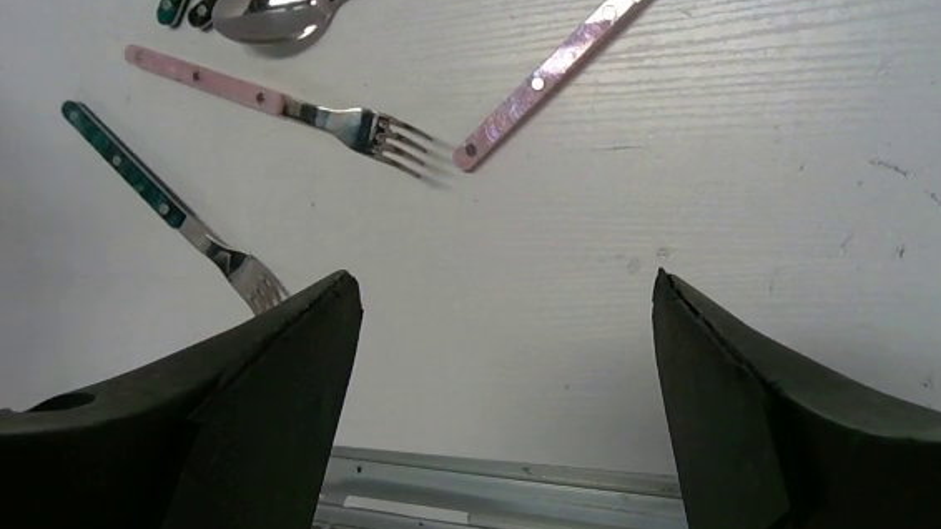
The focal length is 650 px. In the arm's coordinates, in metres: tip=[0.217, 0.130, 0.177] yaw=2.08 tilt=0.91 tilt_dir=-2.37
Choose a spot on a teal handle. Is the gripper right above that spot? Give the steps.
Teal handle: at (78, 115)
Spot straight below the gripper: (629, 246)
Error right in the picture ≈ -0.336 m
Error up in the picture ≈ 0.072 m
Picture right, in the arm's axes = (cos(yaw), sin(yaw)) = (cos(2.08), sin(2.08)) = (-0.487, 0.873)
Picture up, in the arm's axes = (-sin(yaw), cos(yaw)) = (-0.873, -0.487)
Move = error right × picture right + error up × picture up = -0.336 × (-0.487, 0.873) + 0.072 × (-0.873, -0.487) = (0.101, -0.328) m
New position = tip + move = (0.217, 0.130) + (0.101, -0.328) = (0.318, -0.198) m
Length of the move = √(0.101² + (-0.328)²) = 0.343 m
Lined up (within 0.02 m)? 0.343 ≥ 0.02, so no
